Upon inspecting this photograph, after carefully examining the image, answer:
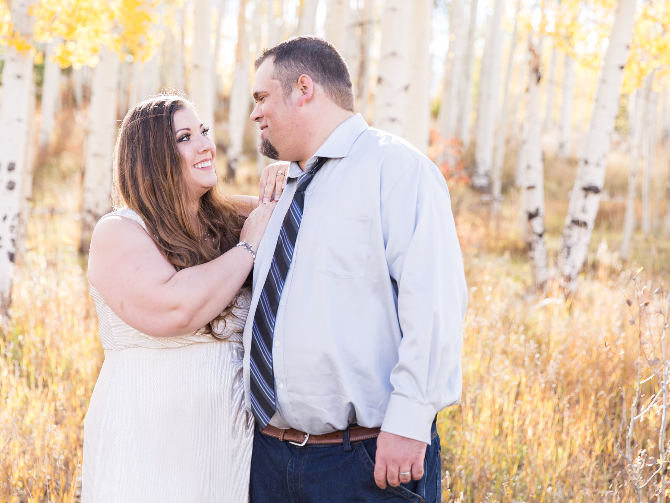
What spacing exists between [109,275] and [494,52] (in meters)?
14.2

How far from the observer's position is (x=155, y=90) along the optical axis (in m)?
15.8

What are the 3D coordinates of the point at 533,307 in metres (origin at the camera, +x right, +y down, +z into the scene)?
(2.01, 0.57, 5.23)

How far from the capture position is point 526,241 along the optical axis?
10438mm

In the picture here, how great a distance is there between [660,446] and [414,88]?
3.82 m

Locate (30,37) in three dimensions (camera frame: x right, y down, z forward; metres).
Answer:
(-2.60, -1.83, 4.52)

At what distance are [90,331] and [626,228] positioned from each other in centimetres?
954

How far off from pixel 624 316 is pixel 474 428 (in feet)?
7.99

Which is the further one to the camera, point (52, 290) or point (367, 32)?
point (367, 32)

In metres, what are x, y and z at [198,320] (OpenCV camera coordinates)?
(-0.46, 0.24, 1.78)

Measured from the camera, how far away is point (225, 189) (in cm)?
254

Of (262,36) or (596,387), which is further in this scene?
(262,36)

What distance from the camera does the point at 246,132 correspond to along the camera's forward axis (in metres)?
20.8

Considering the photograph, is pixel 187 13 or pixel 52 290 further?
pixel 187 13

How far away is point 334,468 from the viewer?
1.65m

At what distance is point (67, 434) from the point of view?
2.99 m

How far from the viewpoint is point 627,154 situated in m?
21.0

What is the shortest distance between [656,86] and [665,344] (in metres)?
10.9

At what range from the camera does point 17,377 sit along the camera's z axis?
10.9ft

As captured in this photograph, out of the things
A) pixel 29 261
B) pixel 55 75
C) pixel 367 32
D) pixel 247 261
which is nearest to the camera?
pixel 247 261

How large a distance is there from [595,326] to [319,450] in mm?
3736

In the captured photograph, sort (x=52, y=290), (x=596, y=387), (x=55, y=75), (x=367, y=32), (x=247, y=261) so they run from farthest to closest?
1. (x=55, y=75)
2. (x=367, y=32)
3. (x=52, y=290)
4. (x=596, y=387)
5. (x=247, y=261)

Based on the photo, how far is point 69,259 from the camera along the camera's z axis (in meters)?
6.39
